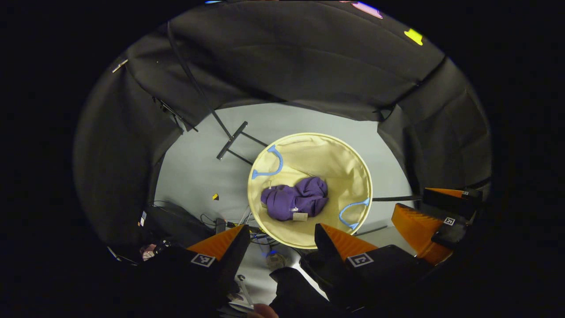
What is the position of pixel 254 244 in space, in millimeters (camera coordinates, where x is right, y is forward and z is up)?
(-63, 268, -220)

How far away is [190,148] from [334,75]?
20.35 inches

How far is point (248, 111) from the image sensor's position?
1.470ft

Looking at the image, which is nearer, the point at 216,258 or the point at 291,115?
the point at 216,258

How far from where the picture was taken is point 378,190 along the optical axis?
0.331 meters

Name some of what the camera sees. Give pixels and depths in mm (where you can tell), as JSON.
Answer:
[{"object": "grey floor", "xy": [198, 168], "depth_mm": 365}, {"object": "purple garment", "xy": [295, 201]}, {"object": "round cream laundry hamper", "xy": [348, 161], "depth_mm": 206}]

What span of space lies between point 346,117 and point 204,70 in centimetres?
49.2

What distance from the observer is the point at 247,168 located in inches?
14.23

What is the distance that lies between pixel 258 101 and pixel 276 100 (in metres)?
0.066

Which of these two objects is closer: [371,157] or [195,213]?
[195,213]

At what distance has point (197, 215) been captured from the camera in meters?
0.306

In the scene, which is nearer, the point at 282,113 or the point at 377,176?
the point at 377,176

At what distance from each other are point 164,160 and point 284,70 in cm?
52.3

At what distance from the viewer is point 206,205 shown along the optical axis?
1.047 feet

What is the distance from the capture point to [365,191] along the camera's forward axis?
0.585 ft

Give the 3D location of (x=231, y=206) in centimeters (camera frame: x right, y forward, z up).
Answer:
(-12.6, 31.8, -12.9)

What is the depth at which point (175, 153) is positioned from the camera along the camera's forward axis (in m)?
0.392

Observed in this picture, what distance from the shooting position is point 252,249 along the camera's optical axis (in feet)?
0.863
